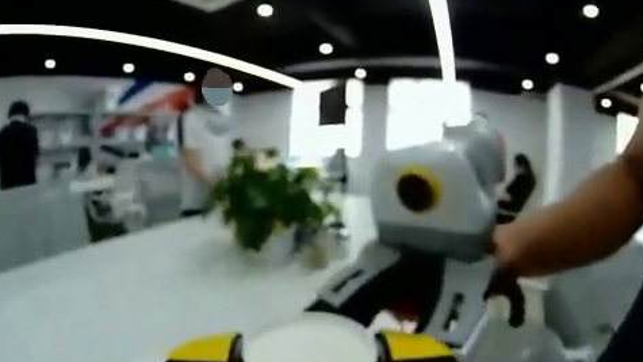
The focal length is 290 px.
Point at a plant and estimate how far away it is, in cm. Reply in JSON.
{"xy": [264, 197], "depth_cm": 73.7}
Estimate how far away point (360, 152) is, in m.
5.415
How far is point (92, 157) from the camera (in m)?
3.863
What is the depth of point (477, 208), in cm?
13.6
